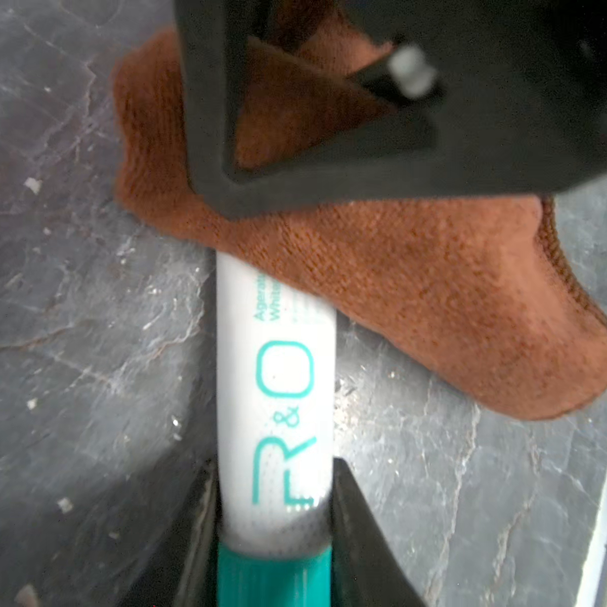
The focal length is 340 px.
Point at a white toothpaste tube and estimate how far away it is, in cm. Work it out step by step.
Location: (276, 325)
Opposite edges: (217, 429), (332, 429)
Apparent size = 332 - 217 = 115 px
Actual size ≈ 2.8 cm
Depth = focal length · actual size / apparent size = 340 · 2.8 / 115 = 8.3 cm
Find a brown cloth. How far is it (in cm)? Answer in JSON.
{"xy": [452, 274], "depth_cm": 8.6}
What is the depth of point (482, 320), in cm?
9.1
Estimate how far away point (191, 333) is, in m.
0.108
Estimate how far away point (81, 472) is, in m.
0.091
